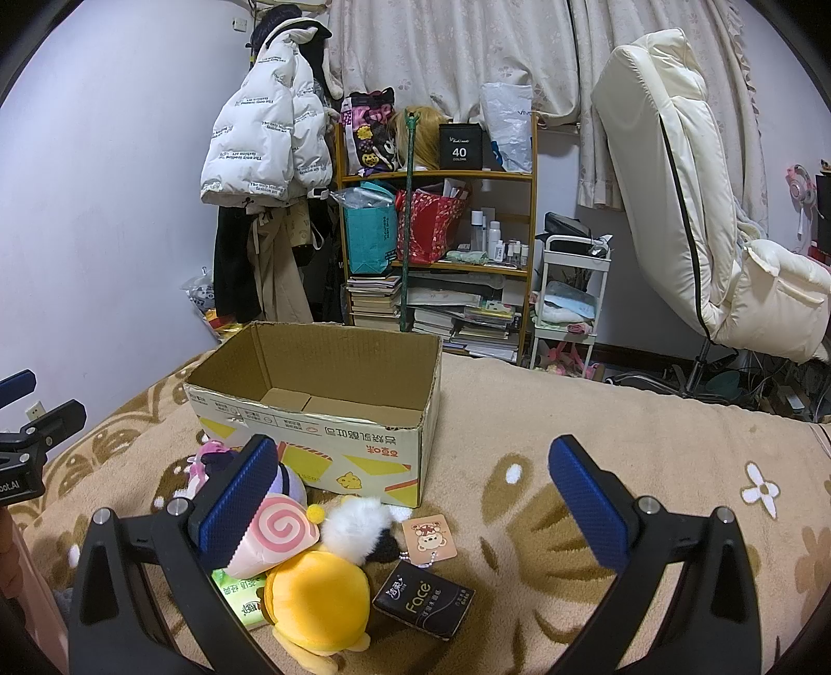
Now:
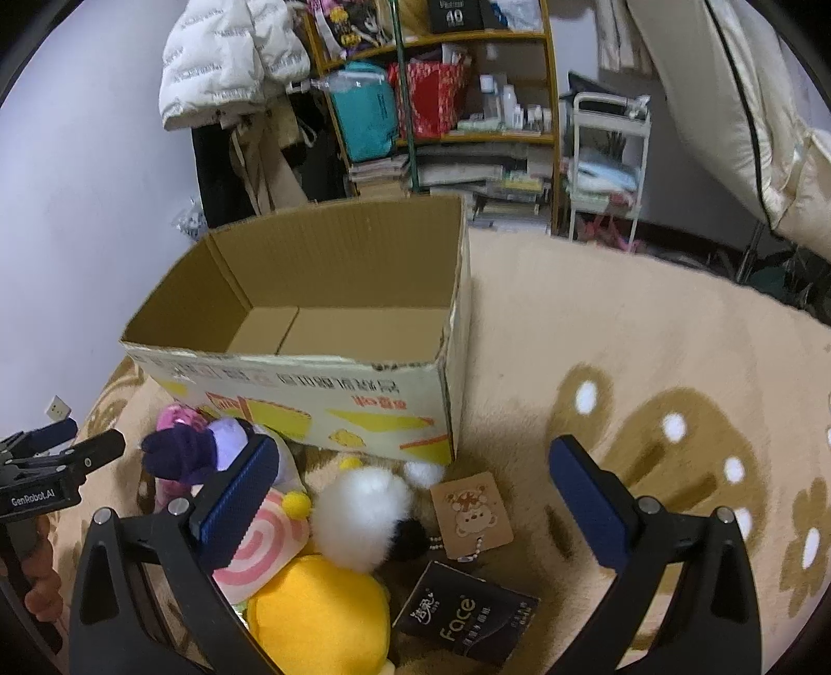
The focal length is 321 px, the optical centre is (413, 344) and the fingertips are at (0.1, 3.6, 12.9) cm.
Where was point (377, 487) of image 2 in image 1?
[371, 505]
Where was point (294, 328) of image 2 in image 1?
[309, 403]
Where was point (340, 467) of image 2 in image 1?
[343, 497]
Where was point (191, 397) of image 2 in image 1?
[231, 439]
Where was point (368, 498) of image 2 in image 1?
[364, 510]
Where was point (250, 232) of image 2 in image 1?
[288, 331]
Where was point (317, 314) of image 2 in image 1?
[326, 400]
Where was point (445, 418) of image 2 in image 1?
[417, 467]
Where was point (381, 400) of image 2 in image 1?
[383, 450]
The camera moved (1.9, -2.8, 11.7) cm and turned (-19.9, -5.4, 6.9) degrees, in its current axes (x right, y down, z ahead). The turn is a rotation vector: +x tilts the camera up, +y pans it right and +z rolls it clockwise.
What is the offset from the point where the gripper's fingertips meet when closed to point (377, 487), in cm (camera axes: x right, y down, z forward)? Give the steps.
In image 1: (371, 505)
Lens distortion: too large to triangulate
Estimated depth ~ 15.3 cm
Right of the camera ~ -1.9 cm
Down from the camera ~ 7.3 cm
From the fingertips = (right, down, depth) - fingertips = (-1.9, 7.3, 15.3) - (0.1, 3.6, 12.9) = (-2.0, 3.7, 2.4) cm
Between the fingers? no
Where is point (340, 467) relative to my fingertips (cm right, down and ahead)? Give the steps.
In image 1: (343, 497)
Lens distortion: too large to triangulate
Estimated depth ~ 19.4 cm
Right of the camera ~ -4.7 cm
Down from the camera ~ 8.0 cm
From the fingertips = (right, down, depth) - fingertips = (-4.7, 8.0, 19.4) - (0.1, 3.6, 12.9) = (-4.8, 4.4, 6.5) cm
Between the fingers? no
